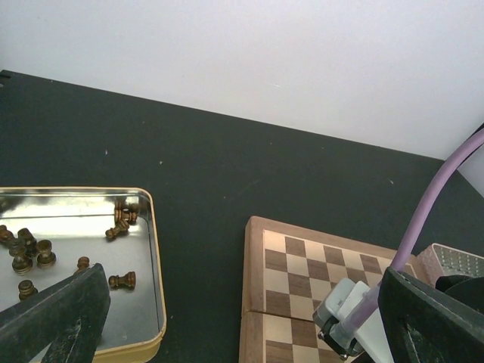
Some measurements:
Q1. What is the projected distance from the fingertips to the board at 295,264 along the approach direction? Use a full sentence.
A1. The forward distance from the fingertips along the gripper's pointing direction to the board at 295,264 is 240 mm.

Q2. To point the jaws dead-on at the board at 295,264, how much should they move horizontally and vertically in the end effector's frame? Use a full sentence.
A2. Aligning the claw with the board at 295,264 in the end effector's frame takes 66 mm right and 197 mm down.

